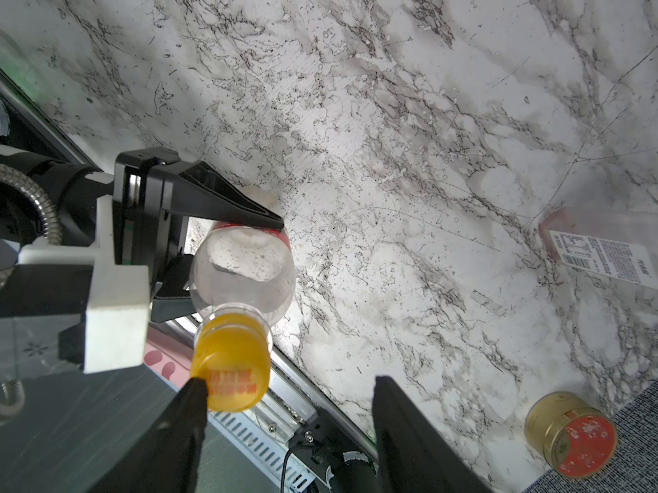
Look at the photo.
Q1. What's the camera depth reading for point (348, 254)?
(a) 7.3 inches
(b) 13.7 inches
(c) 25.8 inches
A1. (b) 13.7 inches

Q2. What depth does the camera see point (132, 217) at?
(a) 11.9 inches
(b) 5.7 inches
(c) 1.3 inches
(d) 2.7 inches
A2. (b) 5.7 inches

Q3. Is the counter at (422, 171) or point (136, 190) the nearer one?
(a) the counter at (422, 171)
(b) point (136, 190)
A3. (b) point (136, 190)

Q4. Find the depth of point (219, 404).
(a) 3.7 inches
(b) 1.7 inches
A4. (a) 3.7 inches

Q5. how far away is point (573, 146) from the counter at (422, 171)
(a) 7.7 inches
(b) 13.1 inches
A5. (a) 7.7 inches

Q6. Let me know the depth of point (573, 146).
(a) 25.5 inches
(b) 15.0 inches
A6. (b) 15.0 inches

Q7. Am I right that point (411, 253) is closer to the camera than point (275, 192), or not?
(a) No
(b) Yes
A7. (a) No

